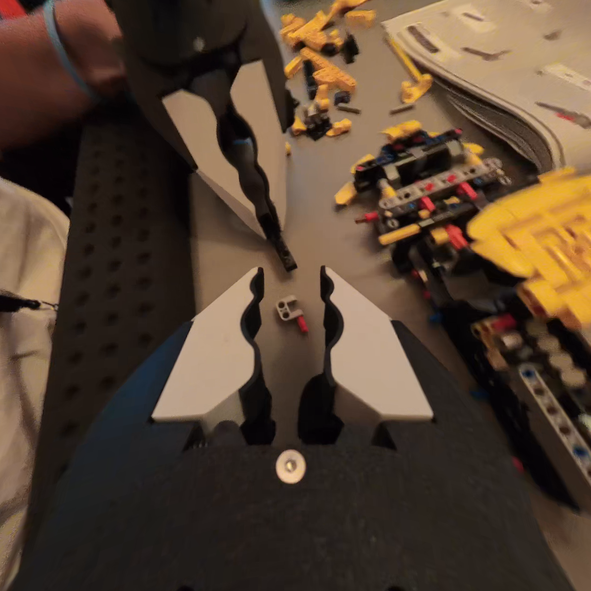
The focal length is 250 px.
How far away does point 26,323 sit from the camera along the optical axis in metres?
0.190

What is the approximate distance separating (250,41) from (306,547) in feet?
0.729

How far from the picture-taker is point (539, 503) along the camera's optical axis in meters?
0.129

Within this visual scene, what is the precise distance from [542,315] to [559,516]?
112mm

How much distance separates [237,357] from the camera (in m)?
0.079

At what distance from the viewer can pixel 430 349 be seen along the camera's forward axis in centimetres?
16.1

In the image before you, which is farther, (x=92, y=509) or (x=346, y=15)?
(x=346, y=15)

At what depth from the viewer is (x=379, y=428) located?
0.207 ft

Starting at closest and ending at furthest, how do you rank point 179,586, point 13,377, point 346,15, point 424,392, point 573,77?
point 179,586 < point 424,392 < point 13,377 < point 573,77 < point 346,15

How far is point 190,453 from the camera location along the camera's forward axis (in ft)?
0.170

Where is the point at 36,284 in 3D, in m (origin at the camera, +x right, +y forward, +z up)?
(-0.218, 0.209, 0.009)

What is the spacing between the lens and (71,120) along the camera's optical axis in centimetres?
25.4

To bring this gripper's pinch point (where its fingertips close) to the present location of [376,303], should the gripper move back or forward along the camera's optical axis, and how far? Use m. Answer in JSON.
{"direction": "forward", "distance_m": 0.023}

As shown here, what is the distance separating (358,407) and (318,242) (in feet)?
0.492

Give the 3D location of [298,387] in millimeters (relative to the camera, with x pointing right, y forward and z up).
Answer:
(2, 162, -60)

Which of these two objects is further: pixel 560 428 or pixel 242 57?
pixel 242 57

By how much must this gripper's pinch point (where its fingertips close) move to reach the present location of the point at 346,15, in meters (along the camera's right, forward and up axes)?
(0.059, 0.132, 0.306)

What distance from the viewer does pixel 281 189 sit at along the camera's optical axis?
0.579ft

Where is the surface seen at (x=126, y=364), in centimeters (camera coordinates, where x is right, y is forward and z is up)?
(-10.8, 15.9, -4.4)

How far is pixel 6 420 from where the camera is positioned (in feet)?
0.532

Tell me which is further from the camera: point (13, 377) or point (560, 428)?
point (13, 377)

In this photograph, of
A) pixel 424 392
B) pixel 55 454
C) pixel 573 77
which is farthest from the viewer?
pixel 573 77

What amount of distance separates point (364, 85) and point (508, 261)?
248 millimetres

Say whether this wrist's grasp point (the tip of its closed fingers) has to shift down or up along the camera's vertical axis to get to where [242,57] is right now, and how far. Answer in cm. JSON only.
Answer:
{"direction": "up", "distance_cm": 12.8}

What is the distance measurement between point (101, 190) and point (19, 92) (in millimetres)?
123

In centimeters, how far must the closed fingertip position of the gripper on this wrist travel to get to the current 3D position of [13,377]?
21.0

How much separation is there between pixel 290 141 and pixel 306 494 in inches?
10.53
